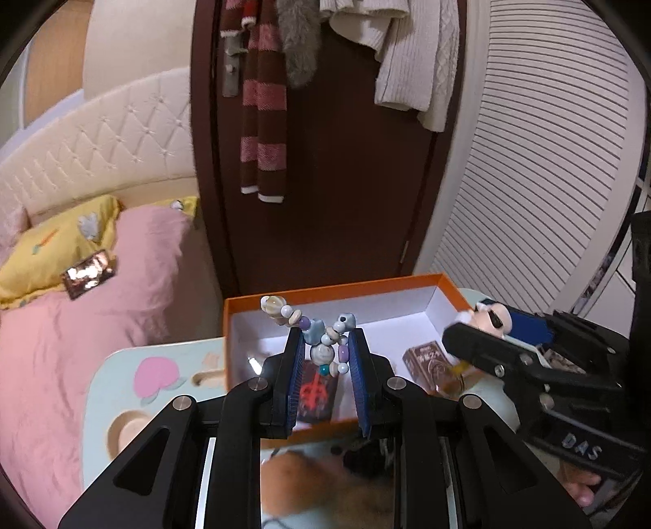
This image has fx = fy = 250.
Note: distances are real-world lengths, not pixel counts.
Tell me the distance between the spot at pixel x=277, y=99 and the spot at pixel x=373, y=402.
Approx. 60.1 centimetres

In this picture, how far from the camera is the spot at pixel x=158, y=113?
Approx. 47.2 centimetres

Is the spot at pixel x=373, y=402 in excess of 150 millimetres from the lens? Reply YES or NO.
NO

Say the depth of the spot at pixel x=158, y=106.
Approx. 45.9 centimetres

